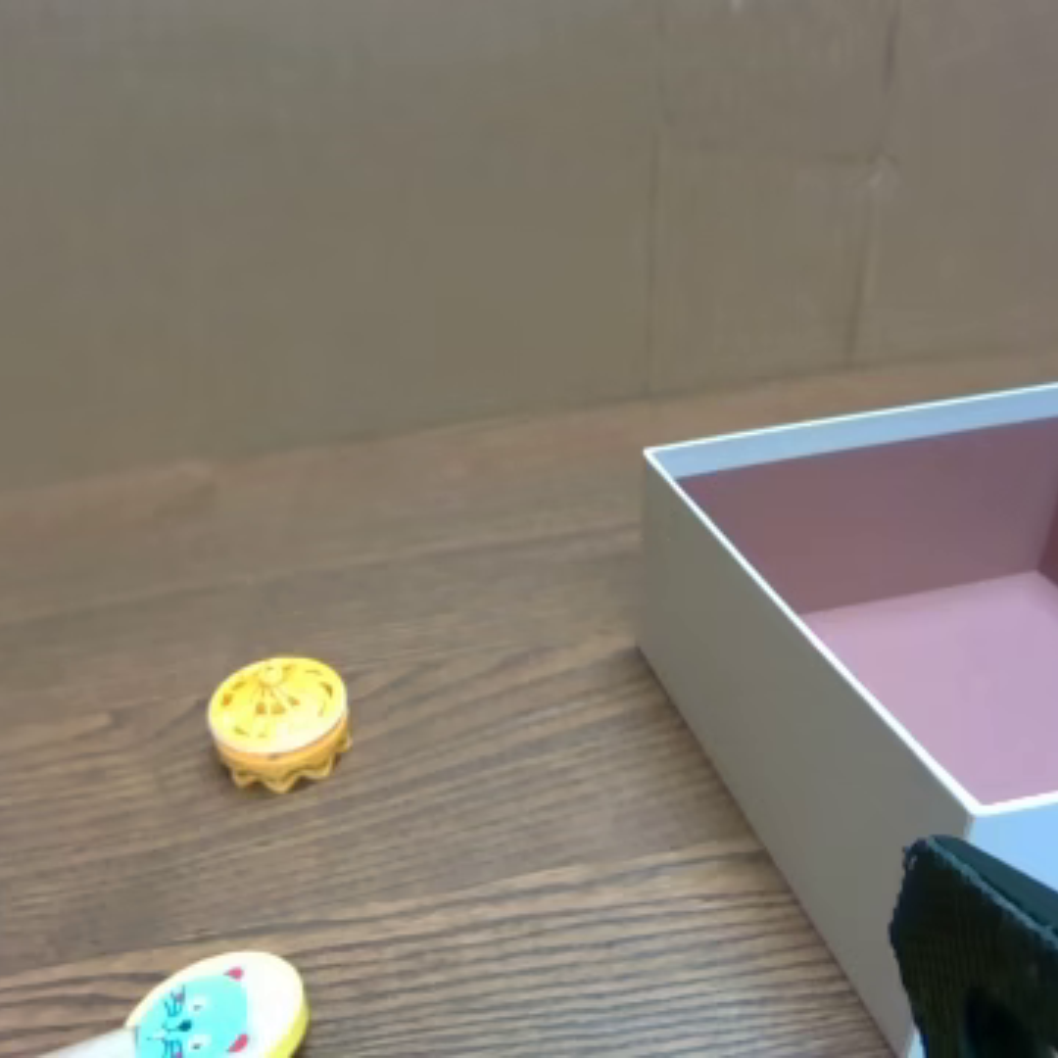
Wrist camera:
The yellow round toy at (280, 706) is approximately 4.9 cm in width.
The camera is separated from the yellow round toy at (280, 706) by 34.8 cm.
